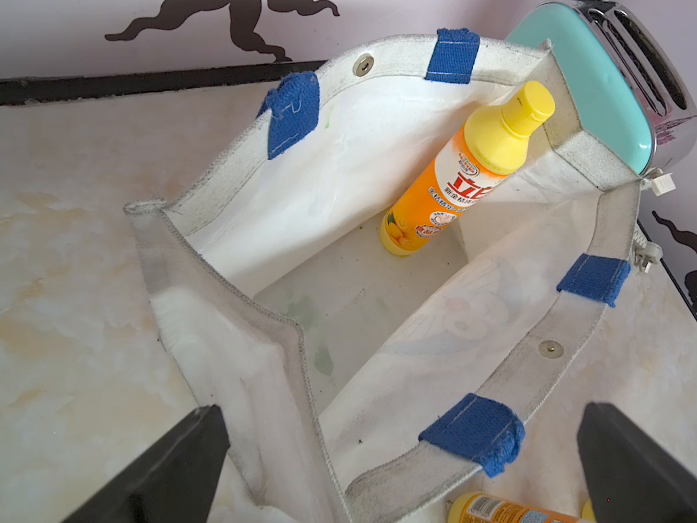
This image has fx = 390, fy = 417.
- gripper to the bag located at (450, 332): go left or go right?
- Pretty sure it's right.
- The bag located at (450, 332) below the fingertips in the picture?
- No.
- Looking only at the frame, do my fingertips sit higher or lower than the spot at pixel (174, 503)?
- The fingertips are higher in the frame.
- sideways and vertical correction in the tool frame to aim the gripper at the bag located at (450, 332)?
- Aligning the claw with the bag located at (450, 332) in the gripper frame takes 35 mm to the right and 95 mm down.
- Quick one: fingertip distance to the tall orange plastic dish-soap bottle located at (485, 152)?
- The tall orange plastic dish-soap bottle located at (485, 152) is 225 mm away.
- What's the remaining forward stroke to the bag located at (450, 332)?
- Approximately 133 mm.
